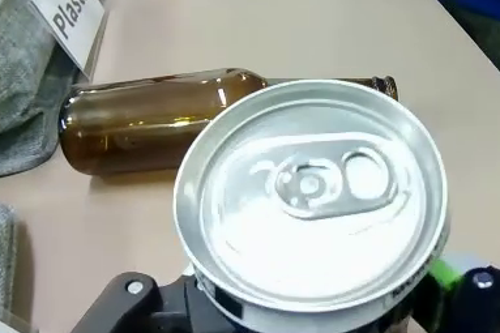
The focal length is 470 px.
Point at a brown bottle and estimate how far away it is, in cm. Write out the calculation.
Position in the image: (140, 124)
Endpoints: (162, 77), (172, 168)
Size in the image = √((172 − 162)² + (168 − 77)²) = 92 px
Physical size ≈ 5.2 cm
Depth = focal length × physical size ÷ size in the image = 470 × 5.2 ÷ 92 = 26.6 cm
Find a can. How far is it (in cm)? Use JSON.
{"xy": [311, 203], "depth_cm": 9.5}
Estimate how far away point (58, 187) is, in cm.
27.7
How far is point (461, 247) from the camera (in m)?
0.22
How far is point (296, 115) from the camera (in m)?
0.11
